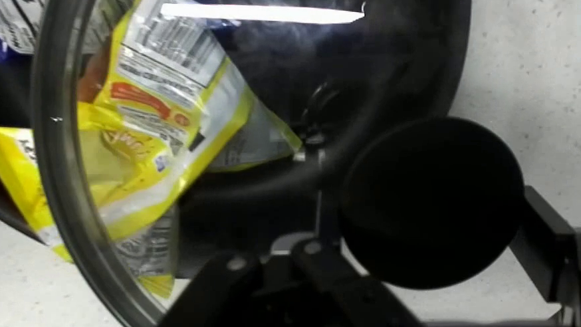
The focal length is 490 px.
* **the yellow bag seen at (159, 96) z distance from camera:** 23 cm.
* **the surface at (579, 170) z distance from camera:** 34 cm.
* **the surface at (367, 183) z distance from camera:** 15 cm.
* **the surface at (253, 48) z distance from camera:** 28 cm.
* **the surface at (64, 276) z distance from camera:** 36 cm.
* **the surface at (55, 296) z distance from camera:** 37 cm.
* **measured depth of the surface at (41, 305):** 37 cm.
